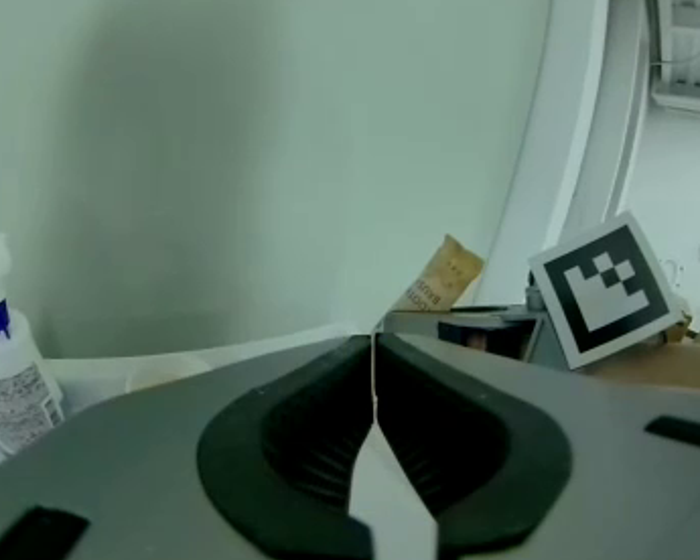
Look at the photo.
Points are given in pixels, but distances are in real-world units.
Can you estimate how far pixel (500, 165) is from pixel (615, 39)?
145.3 cm
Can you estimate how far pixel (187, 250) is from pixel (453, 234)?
62.0 cm
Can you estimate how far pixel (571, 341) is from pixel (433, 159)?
54.6 cm
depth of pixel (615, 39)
99.4 cm
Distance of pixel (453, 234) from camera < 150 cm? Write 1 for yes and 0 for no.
1
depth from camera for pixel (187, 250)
38.5 cm
